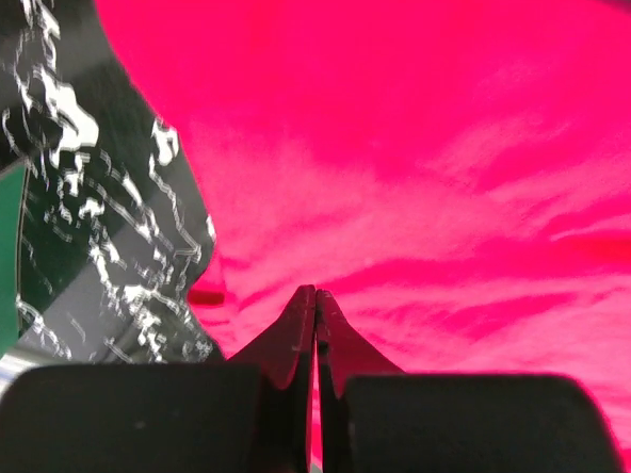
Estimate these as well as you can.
distance from camera to pixel (168, 209)? No need to be exact.
0.24 m.
ok so pixel (440, 311) and pixel (209, 55), which one is further away from the camera in this shot
Pixel (440, 311).
Of the two, pixel (370, 102) and pixel (171, 317), which one is farther back?
Pixel (171, 317).
Depth estimate for pixel (563, 244), please. No need to be exact.
0.18 m.
Let me check the distance from pixel (397, 190) to pixel (563, 244). No need to be exact.
0.08 m.
